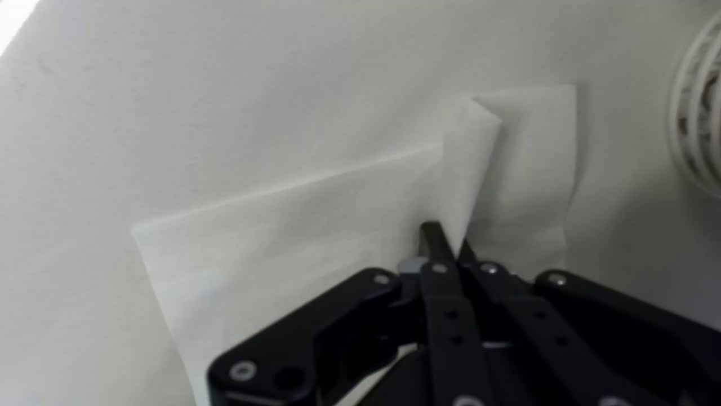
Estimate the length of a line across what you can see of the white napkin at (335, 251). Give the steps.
Actual size ≈ 18.0 cm
Opposite edges: (165, 317), (574, 161)
Size in pixels = √((574 - 165)² + (317 - 161)²) = 438 px
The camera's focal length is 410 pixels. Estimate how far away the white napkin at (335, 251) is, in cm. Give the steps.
Depth = focal length × actual size / size in pixels = 410 × 18.0 / 438 = 16.8 cm
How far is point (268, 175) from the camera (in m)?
0.159
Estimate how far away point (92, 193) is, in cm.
15.5
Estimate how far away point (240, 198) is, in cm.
16.0
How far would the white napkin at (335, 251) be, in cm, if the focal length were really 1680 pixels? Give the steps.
Depth = focal length × actual size / size in pixels = 1680 × 18.0 / 438 = 69.0 cm
